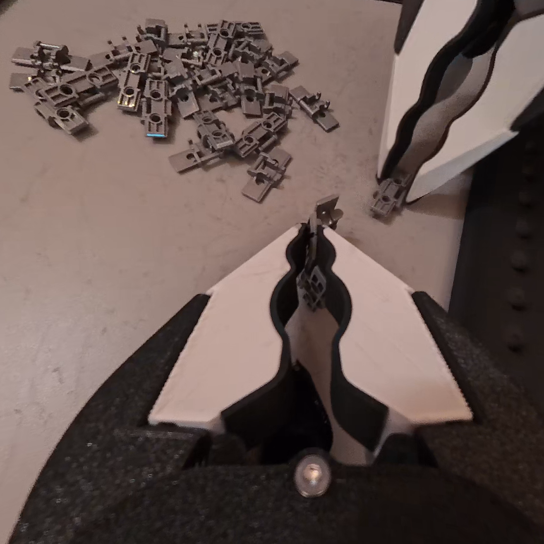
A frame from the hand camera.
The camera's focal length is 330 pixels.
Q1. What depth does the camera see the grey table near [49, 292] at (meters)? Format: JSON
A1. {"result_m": 0.16}

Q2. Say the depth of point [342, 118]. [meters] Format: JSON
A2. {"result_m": 0.21}

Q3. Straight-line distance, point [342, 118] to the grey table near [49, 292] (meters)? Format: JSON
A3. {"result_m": 0.19}

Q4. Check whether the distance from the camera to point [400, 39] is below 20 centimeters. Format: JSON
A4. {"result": true}

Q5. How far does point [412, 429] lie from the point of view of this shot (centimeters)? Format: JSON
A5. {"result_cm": 6}

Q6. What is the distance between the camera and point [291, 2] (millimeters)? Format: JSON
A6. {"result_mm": 249}

